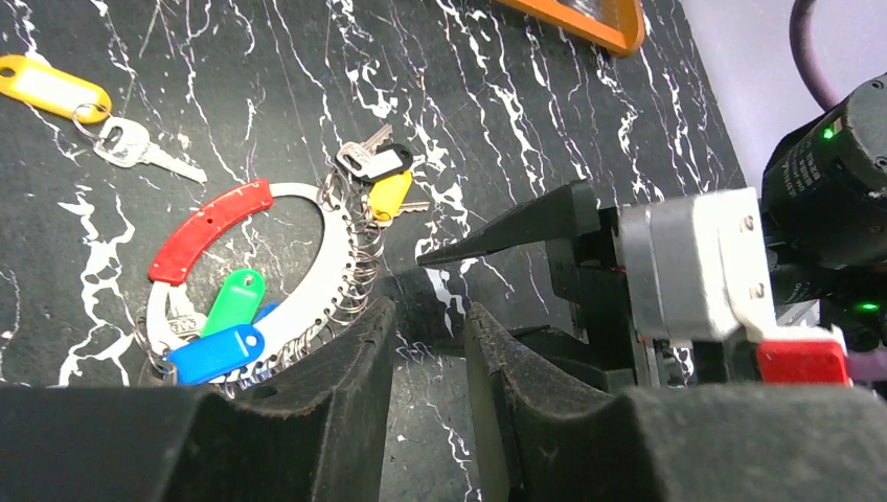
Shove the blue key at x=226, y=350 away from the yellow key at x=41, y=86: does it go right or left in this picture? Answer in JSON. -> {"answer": "right"}
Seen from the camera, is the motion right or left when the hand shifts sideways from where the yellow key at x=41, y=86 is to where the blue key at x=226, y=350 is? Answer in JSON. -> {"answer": "right"}
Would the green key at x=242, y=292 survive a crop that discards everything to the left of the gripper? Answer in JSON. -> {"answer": "no"}
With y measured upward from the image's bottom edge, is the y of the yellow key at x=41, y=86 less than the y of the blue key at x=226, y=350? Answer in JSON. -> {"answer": "no"}
